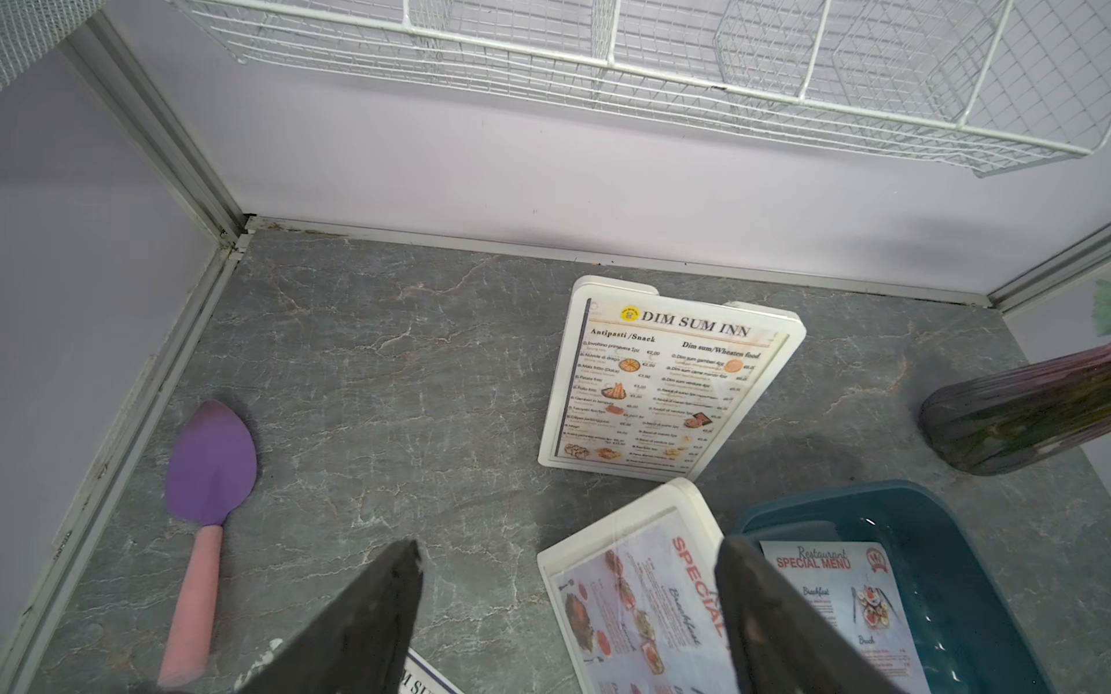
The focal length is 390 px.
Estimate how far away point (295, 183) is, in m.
0.49
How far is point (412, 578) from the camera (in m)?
0.09
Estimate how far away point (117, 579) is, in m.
0.32
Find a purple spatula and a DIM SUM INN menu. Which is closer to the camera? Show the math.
Purple spatula: pixel (214, 466), depth: about 36.1 cm
DIM SUM INN menu: pixel (665, 369), depth: about 30.8 cm
Depths: 30.8 < 36.1
Closer to the camera: DIM SUM INN menu
